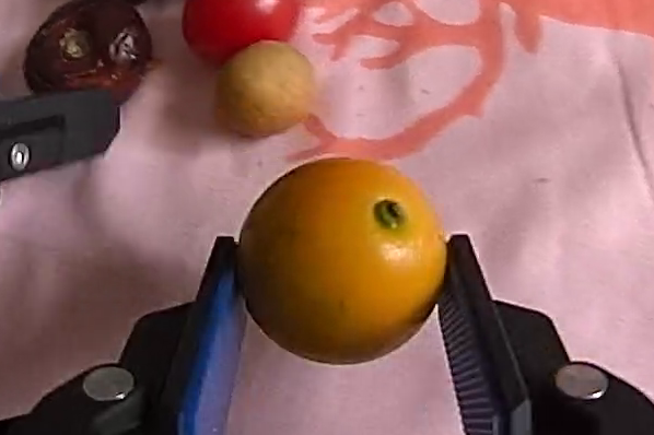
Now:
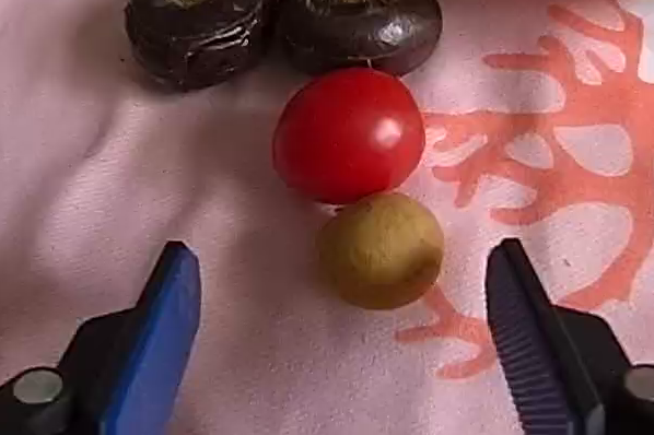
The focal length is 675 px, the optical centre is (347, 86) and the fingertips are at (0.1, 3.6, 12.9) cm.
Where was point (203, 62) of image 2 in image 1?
out of view
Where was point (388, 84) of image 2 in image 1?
out of view
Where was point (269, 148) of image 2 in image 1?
[181, 33]
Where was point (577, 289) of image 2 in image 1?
[434, 109]
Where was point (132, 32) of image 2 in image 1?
out of view
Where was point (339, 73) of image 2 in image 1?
out of view
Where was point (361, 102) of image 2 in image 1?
out of view
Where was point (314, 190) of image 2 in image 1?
[213, 55]
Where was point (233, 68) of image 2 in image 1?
out of view
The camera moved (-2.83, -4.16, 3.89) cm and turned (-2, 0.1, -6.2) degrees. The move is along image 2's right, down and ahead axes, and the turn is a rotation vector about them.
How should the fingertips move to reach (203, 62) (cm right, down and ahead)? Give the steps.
Same point in image 1: out of view, so can't triangulate
Depth by eye ~ 16.3 cm
Right of the camera = (x - centre x) * depth / focal length = (203 - 347) * 16.3 / 675 = -3.5 cm
Down from the camera = (y - centre y) * depth / focal length = (62 - 86) * 16.3 / 675 = -0.6 cm
From the fingertips = (right, down, depth) - fingertips = (-3.5, -0.6, 16.3) - (0.1, 3.6, 12.9) = (-3.6, -4.2, 3.4) cm
Between the fingers? no
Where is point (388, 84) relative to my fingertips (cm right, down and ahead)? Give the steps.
Same point in image 1: out of view, so can't triangulate
Depth by eye ~ 14.4 cm
Right of the camera = (x - centre x) * depth / focal length = (388 - 347) * 14.4 / 675 = 0.9 cm
Down from the camera = (y - centre y) * depth / focal length = (84 - 86) * 14.4 / 675 = 0.0 cm
From the fingertips = (right, down, depth) - fingertips = (0.9, 0.0, 14.4) - (0.1, 3.6, 12.9) = (0.8, -3.6, 1.5) cm
Between the fingers? no
